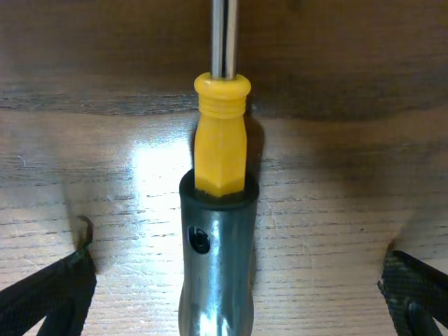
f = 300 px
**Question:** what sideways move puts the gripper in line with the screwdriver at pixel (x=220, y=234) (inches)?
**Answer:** Left: 0.1 inches.

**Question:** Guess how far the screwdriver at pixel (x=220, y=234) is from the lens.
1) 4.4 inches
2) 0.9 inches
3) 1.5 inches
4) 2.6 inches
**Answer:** 4) 2.6 inches

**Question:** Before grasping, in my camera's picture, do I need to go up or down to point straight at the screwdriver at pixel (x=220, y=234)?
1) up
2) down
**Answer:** 1) up

